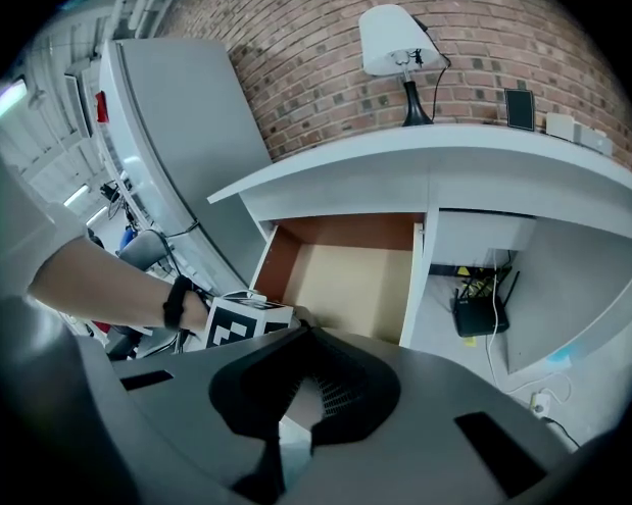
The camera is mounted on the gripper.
Pick the farther one: the pulled-open drawer or the spot at 263,139. Answer in JSON.
=> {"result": "spot at 263,139"}
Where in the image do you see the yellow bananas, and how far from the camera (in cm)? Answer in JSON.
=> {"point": null, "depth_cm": null}
